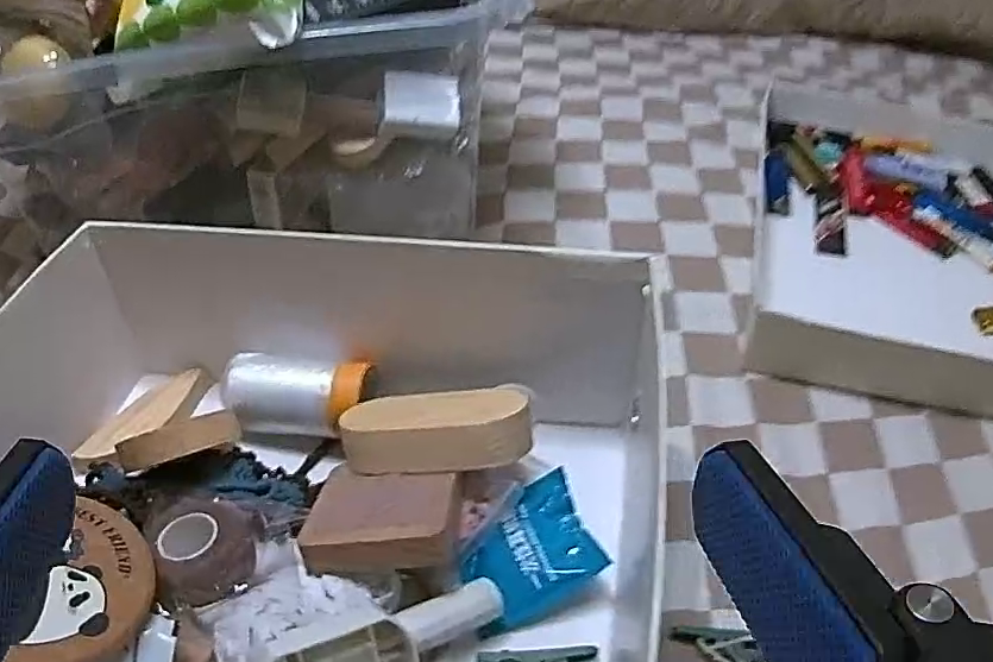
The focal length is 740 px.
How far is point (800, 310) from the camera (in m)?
0.432
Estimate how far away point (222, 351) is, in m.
0.423
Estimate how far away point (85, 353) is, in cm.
40.2
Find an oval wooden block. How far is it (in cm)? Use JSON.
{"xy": [463, 428], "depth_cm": 31.8}
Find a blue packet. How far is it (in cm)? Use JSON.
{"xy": [542, 558], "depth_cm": 30.0}
